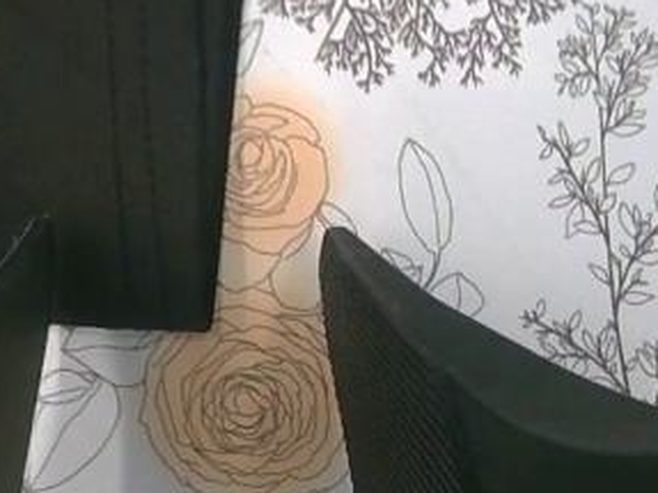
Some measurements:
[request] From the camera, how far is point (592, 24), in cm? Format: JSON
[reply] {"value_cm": 16.4}
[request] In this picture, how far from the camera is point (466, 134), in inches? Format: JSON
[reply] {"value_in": 6.5}
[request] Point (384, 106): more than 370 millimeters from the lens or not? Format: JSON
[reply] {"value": false}
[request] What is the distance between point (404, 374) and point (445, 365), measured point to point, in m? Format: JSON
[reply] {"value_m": 0.014}
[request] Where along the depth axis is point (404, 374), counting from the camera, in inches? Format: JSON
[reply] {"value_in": 3.9}
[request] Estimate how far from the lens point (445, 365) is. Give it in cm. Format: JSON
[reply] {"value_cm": 8.6}
